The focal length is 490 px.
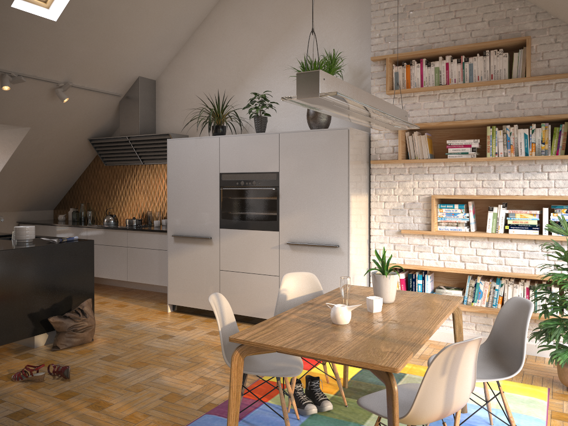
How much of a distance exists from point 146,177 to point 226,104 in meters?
1.65

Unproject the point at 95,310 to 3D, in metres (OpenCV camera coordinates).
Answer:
(-2.20, 1.39, 5.75)

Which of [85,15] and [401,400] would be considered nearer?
[401,400]

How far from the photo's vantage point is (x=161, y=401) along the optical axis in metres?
3.31

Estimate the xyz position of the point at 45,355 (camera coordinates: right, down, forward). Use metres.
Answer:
(-2.05, 1.40, 4.23)

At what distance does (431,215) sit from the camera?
4600 millimetres

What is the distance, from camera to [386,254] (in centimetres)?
489

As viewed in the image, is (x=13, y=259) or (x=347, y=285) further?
(x=13, y=259)

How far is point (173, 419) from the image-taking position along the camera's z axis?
307cm

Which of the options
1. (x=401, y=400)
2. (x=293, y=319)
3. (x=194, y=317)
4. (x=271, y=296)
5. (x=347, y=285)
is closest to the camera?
(x=401, y=400)

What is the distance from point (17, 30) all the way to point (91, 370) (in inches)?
134

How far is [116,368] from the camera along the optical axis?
12.9ft

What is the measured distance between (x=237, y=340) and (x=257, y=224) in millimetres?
2829

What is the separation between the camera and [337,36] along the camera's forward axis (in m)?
5.44

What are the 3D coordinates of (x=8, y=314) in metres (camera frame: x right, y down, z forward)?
(-2.35, 1.04, 4.18)

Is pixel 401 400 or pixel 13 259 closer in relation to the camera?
pixel 401 400

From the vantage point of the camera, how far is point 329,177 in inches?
183

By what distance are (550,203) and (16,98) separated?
5.72m

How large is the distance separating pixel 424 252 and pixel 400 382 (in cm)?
147

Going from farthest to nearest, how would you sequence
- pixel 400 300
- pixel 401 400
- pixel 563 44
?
pixel 563 44 → pixel 400 300 → pixel 401 400

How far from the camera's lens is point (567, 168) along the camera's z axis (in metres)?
4.12

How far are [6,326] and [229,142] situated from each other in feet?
8.72

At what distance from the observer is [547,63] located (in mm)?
4184
